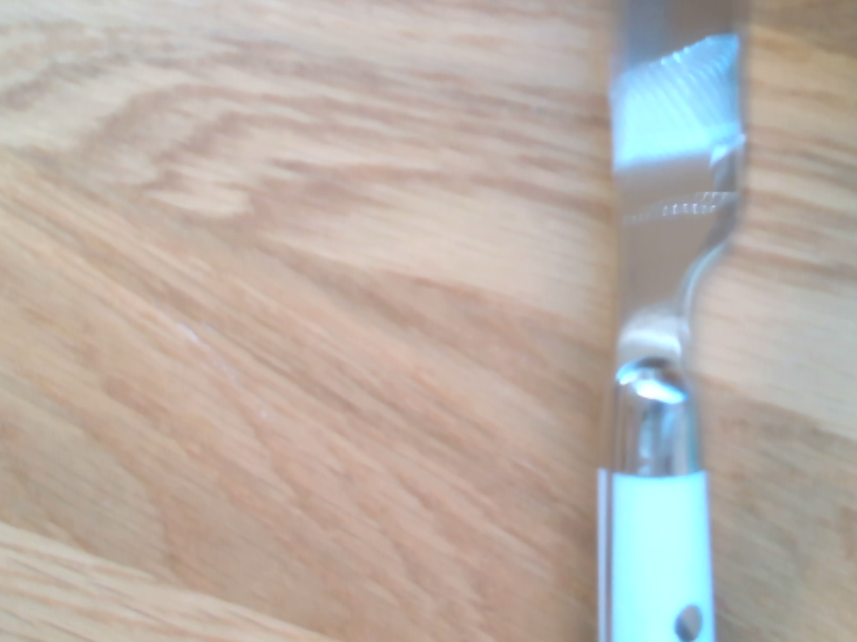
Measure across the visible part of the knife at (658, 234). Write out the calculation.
Physical size ≈ 1.5 cm
Edge pixels: (617, 233), (726, 236)
Apparent size = sqrt((726 - 617)^2 + (236 - 233)^2) = 109 px
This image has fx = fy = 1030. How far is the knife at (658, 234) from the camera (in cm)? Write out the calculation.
Distance from the camera = focal length * physical size / apparent size = 1030 * 1.5 / 109 = 14.2 cm
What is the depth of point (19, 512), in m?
0.145
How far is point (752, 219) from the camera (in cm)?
14.1
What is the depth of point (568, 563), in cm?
14.3
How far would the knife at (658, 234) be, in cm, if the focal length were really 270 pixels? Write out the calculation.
Distance from the camera = focal length * physical size / apparent size = 270 * 1.5 / 109 = 3.7 cm
